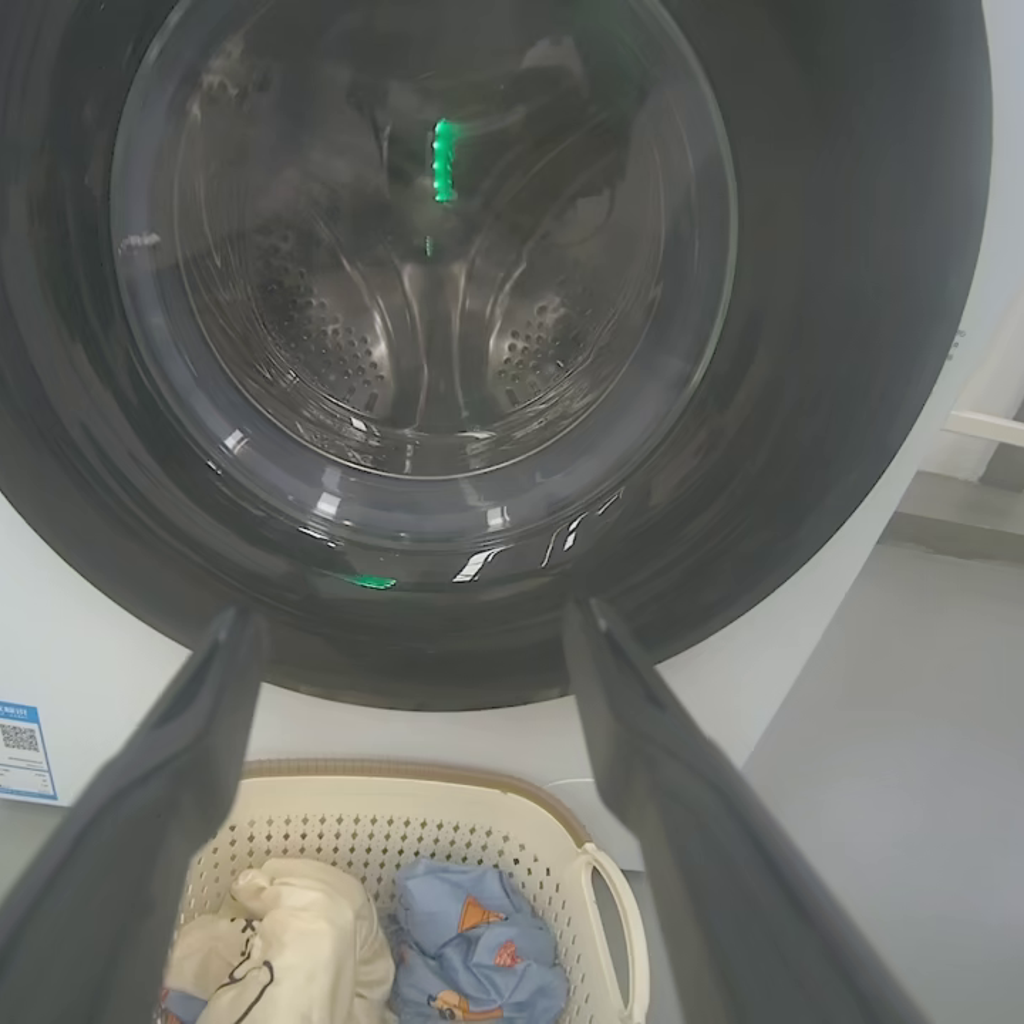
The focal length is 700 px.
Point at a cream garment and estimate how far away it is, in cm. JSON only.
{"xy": [280, 957], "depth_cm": 40.3}
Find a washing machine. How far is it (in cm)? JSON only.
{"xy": [407, 317], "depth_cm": 39.0}
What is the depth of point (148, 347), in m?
0.368
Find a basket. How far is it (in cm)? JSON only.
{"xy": [361, 815], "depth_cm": 51.2}
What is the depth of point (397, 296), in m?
0.383
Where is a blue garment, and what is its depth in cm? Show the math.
Location: (470, 933)
Endpoints: (391, 941), (553, 941)
Apparent span = 553 - 391 = 162 px
Real span ≈ 11.1 cm
Depth = focal length × real span / apparent span = 700 × 11.1 / 162 = 48.0 cm
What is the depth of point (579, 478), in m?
0.413
